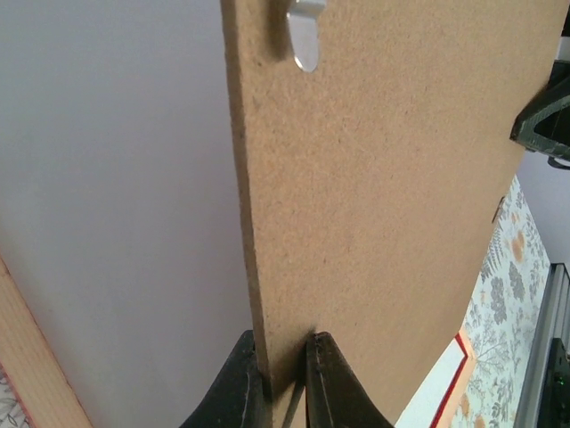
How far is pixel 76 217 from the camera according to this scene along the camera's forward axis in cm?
18.4

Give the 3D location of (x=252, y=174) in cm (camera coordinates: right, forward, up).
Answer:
(-0.5, 6.4, 0.7)

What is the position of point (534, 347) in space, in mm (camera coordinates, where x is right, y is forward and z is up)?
(381, 592, -203)

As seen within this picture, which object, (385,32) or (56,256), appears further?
(56,256)

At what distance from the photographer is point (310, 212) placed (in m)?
0.082

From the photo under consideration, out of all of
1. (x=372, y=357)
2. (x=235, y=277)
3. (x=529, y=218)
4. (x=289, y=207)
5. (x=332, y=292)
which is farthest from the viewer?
(x=529, y=218)

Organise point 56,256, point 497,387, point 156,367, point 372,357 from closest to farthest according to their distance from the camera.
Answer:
point 372,357 → point 56,256 → point 156,367 → point 497,387

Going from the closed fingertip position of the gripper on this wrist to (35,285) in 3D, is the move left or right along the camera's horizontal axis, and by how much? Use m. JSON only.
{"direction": "left", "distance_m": 0.110}

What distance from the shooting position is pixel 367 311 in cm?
12.9

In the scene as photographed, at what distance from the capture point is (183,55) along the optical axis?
247 mm

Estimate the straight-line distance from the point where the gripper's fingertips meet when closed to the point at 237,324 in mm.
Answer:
145

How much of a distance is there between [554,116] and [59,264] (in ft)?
1.113

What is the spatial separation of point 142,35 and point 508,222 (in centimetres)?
61.1

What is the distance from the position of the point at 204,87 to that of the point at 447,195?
0.548 feet

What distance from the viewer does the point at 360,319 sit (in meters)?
0.125

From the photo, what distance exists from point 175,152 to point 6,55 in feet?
0.301

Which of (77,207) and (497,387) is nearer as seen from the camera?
(77,207)

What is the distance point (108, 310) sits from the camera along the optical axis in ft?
0.606

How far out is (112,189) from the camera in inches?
7.82

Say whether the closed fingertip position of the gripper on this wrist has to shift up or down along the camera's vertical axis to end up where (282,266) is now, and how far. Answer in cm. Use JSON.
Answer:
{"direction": "up", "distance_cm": 2.4}

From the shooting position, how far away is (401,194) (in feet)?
0.413

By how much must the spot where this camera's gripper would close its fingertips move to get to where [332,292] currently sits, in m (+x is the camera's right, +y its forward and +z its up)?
(0.013, 0.005, 0.014)

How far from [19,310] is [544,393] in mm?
644

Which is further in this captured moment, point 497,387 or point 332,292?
point 497,387

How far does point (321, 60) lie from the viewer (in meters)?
0.071

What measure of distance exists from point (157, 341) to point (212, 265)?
5.3cm

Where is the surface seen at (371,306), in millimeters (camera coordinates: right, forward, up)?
(29, 131, -31)
